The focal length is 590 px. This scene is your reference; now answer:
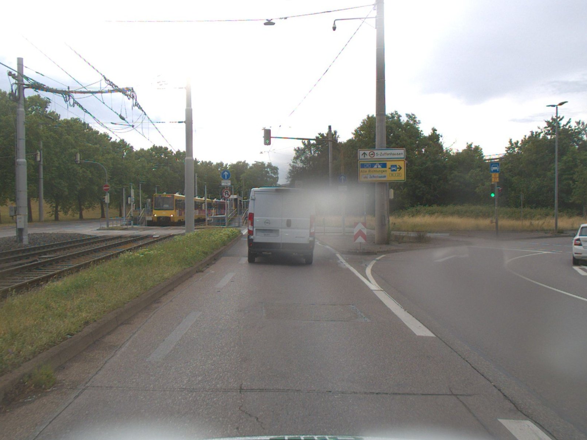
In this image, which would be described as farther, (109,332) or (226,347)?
(109,332)

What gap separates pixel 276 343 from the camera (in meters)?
6.83

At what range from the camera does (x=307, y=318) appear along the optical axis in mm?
8501

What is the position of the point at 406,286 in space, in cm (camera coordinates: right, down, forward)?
(235, 133, 1239)

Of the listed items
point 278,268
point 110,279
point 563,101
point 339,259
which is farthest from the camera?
point 563,101

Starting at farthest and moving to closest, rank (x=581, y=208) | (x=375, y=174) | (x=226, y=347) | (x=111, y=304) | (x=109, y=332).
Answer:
(x=581, y=208) > (x=375, y=174) > (x=111, y=304) > (x=109, y=332) > (x=226, y=347)

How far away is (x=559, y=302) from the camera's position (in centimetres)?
1064

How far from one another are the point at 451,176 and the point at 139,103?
150 feet

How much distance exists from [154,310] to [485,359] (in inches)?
192

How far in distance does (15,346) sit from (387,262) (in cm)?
1425

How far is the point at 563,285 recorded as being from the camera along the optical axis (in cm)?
1342

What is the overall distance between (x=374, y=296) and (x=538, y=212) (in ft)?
174

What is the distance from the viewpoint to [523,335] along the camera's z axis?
25.1 ft

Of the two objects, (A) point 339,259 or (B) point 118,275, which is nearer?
(B) point 118,275

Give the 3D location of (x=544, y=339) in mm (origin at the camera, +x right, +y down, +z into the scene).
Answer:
(3130, 1416, 7426)

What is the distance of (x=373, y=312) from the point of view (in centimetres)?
912

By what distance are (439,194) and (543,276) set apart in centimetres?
5635

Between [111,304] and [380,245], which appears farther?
[380,245]

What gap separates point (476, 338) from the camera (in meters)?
7.36

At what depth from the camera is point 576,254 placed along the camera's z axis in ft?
68.2

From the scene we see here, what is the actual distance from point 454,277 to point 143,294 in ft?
26.5

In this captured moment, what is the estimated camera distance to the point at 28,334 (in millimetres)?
6171

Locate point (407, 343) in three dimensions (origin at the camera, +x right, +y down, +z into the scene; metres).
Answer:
(1.35, 1.39, 7.07)
